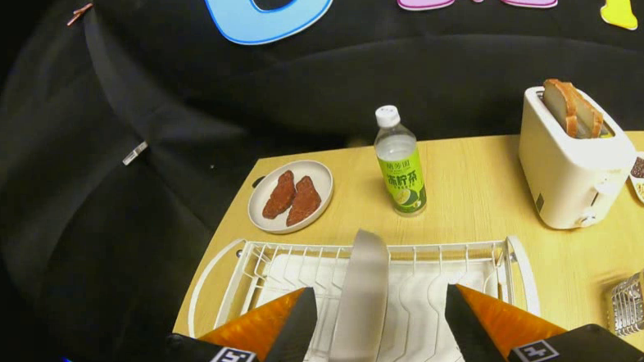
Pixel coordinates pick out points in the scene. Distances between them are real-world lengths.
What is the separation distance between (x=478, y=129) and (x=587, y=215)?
1.283 feet

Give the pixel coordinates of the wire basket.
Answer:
(643, 296)

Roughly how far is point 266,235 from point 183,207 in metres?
0.494

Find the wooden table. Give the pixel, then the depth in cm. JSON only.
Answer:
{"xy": [472, 190], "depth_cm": 42.2}

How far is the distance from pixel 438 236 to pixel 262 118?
1.775 ft

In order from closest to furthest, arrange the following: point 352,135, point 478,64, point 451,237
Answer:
point 451,237, point 478,64, point 352,135

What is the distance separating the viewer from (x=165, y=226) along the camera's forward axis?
2.535 ft

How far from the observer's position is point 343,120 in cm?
64.1

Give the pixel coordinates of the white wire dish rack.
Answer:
[241, 273]

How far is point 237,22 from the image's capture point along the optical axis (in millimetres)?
475

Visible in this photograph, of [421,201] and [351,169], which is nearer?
[421,201]

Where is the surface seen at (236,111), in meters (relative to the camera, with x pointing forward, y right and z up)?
(0.685, -0.240, 0.211)

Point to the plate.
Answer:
(357, 313)

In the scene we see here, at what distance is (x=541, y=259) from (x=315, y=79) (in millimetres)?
592

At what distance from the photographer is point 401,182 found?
0.374 metres

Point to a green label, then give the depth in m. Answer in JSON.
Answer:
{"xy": [401, 165], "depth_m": 0.351}

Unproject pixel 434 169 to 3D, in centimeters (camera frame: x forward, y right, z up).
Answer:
(49.8, 22.1, 2.6)

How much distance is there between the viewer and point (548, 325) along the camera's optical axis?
0.063m

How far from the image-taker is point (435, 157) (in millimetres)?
522

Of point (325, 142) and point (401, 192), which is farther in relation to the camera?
point (325, 142)

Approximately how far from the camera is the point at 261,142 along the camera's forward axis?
76.1 cm

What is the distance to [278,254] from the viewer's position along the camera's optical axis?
0.463 meters
